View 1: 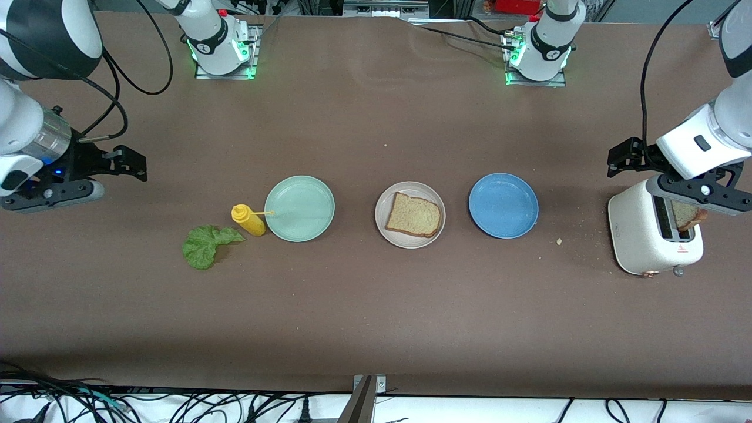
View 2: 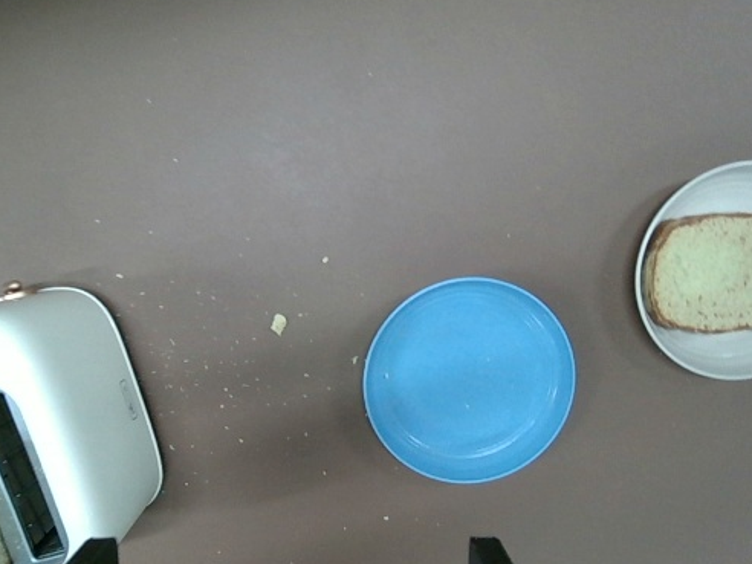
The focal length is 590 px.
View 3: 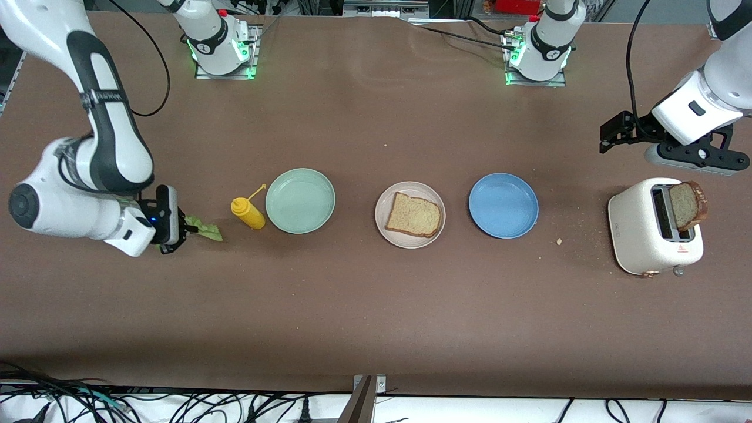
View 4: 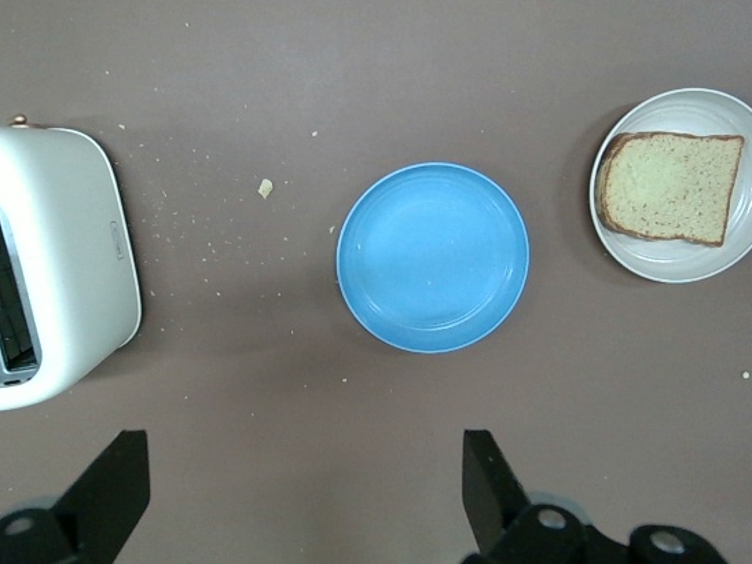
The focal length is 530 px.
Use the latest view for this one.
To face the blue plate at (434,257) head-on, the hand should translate 4.2 in right and 0.3 in up.
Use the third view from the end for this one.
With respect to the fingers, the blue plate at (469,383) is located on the right.
